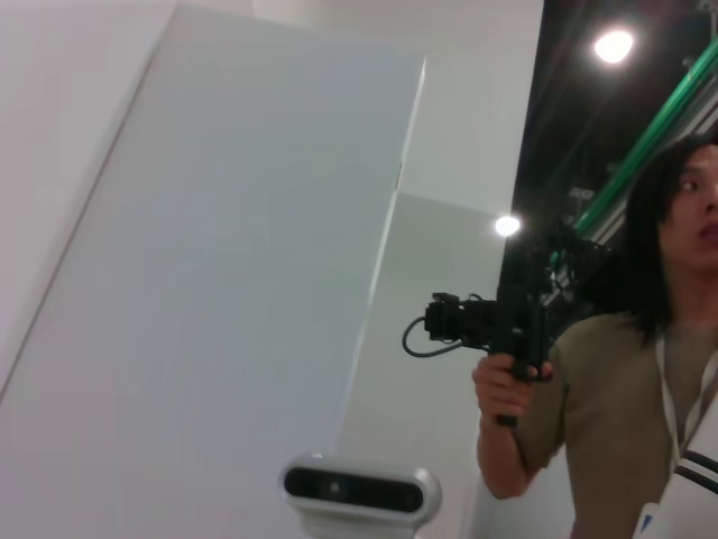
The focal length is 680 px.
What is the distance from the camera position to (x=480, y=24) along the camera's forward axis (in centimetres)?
237.5

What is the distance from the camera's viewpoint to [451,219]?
2086 millimetres

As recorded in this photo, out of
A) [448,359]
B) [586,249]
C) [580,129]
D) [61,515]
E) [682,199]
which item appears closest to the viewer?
[61,515]

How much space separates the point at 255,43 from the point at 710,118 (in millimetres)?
2661

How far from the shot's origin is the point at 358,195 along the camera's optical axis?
3.042 ft

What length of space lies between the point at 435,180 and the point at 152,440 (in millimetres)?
1520

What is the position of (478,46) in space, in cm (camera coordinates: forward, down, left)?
(233.7, -76.9, -43.1)

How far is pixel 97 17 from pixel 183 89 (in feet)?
0.522

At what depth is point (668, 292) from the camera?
982 mm

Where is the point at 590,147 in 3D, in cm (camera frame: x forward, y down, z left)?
(432.1, -78.5, -150.1)

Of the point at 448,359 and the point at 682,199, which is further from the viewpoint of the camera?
the point at 448,359

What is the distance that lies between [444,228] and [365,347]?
44.8 cm

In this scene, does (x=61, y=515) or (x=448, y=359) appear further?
(x=448, y=359)

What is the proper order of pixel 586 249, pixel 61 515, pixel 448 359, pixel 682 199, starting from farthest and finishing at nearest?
pixel 448 359
pixel 586 249
pixel 682 199
pixel 61 515

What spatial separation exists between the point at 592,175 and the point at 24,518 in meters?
4.379

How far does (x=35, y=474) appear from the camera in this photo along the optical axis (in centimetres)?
75.3

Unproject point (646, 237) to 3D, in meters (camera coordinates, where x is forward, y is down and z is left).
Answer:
(1.010, -0.052, -0.432)

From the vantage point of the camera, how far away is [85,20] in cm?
82.1

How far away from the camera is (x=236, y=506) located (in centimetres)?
75.6

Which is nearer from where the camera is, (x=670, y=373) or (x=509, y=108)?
(x=670, y=373)

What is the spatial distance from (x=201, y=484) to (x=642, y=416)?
0.573m

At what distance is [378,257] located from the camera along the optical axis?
90.0 cm

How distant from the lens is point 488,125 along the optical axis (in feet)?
7.277
